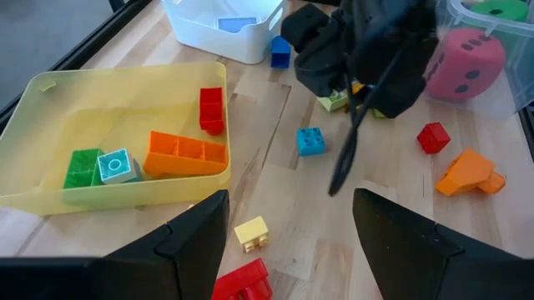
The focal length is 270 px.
Prompt: Tell me how far the end effector's fingertips are from the translucent yellow bin near (50,192). Use inches. Digits only.
Response: 11.1

